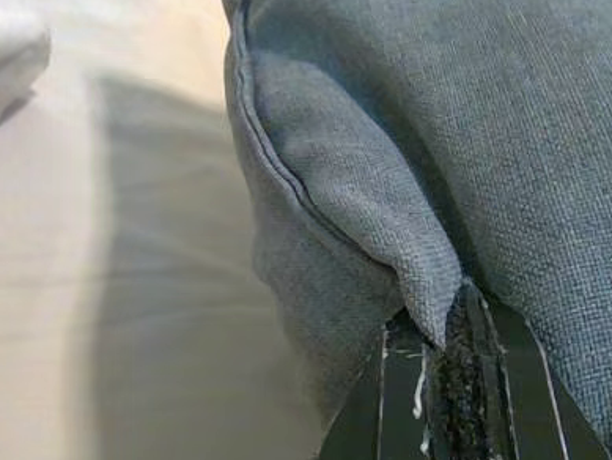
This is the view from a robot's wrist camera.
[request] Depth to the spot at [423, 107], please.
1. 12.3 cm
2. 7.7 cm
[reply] 1. 12.3 cm
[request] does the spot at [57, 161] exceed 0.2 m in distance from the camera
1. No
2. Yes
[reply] 2. Yes
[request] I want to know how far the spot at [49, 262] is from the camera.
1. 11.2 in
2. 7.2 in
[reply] 1. 11.2 in
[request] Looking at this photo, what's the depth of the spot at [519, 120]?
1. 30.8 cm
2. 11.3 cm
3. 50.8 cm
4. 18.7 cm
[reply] 2. 11.3 cm
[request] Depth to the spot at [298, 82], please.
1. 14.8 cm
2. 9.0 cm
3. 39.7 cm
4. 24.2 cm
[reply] 1. 14.8 cm
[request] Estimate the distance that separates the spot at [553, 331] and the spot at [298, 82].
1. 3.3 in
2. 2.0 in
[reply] 1. 3.3 in
